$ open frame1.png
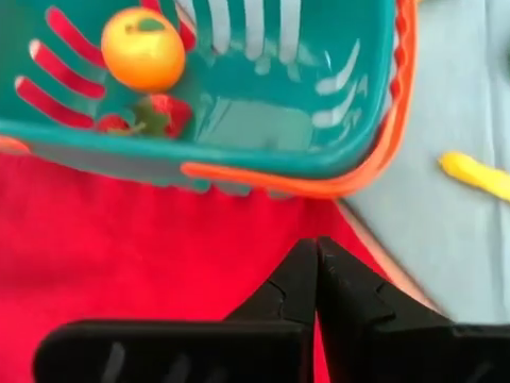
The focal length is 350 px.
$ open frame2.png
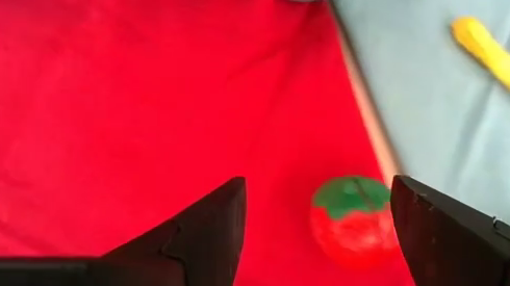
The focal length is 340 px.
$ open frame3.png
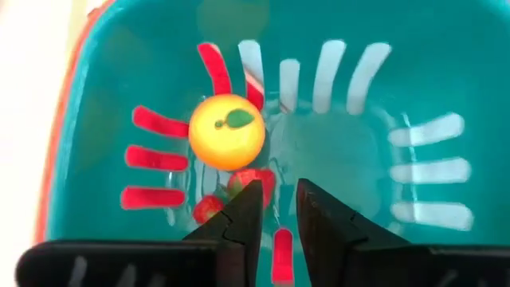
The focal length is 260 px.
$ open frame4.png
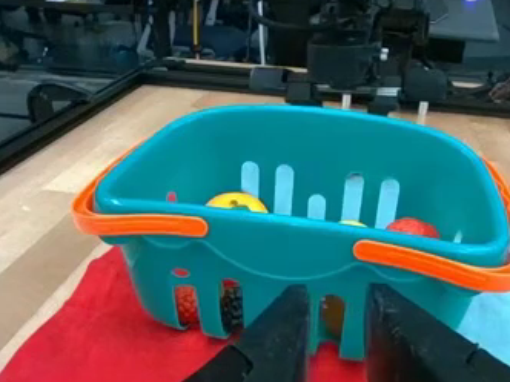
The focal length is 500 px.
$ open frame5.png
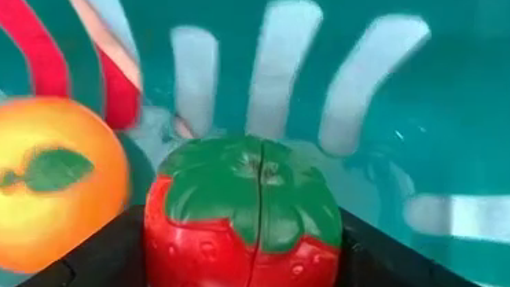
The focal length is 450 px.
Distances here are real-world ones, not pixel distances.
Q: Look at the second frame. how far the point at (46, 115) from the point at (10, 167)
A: 1.3 in or so.
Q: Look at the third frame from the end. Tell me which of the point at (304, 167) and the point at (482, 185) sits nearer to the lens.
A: Pretty sure it's the point at (482, 185).
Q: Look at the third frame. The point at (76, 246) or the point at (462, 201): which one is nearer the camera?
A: Pretty sure it's the point at (76, 246).
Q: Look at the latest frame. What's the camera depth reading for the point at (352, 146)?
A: Close to 6.5 in.
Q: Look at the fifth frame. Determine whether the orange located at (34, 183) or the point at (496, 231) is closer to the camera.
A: Pretty sure it's the orange located at (34, 183).
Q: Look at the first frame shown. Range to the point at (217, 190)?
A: Estimated at 8.9 in.
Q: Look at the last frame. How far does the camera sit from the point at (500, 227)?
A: The camera is 5.6 in from the point at (500, 227).
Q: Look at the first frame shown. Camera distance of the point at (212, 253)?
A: 8.5 in or so.
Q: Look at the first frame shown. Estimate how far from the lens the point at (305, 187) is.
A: The point at (305, 187) sits about 5.1 in away.
